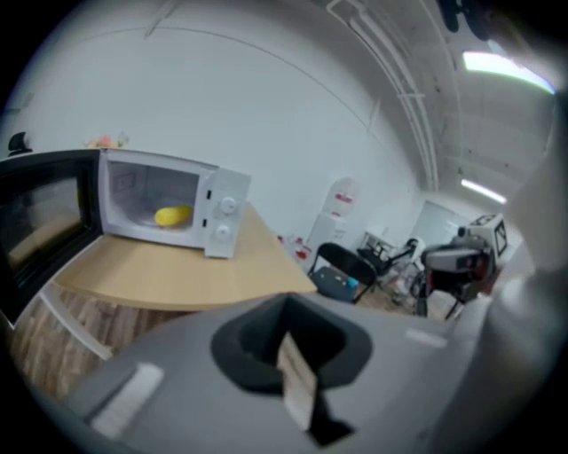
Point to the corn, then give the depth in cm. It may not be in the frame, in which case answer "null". <173, 214>, 31.2 centimeters
